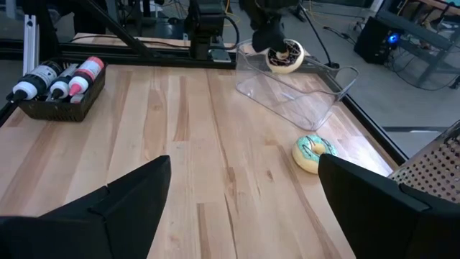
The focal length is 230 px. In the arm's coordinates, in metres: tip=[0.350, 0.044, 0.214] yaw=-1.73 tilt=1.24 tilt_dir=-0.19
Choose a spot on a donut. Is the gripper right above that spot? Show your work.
Donut: pixel (312, 146)
Spot straight below the gripper: below the picture
Error right in the picture: about 0.160 m
Error up in the picture: about 0.240 m
Picture right, in the arm's axes = (cos(yaw), sin(yaw)) = (cos(-1.73), sin(-1.73)) = (-0.159, -0.987)
Picture up, in the arm's axes = (-sin(yaw), cos(yaw)) = (0.987, -0.159)
Move = error right * picture right + error up * picture up = 0.160 * (-0.159, -0.987) + 0.240 * (0.987, -0.159) = (0.211, -0.196) m
Target = tip + move = (0.350, 0.044) + (0.211, -0.196) = (0.561, -0.152) m
Distance to move = sqrt(0.211^2 + (-0.196)^2) = 0.288 m
Lined up (within 0.02 m)? 0.288 >= 0.02, so no
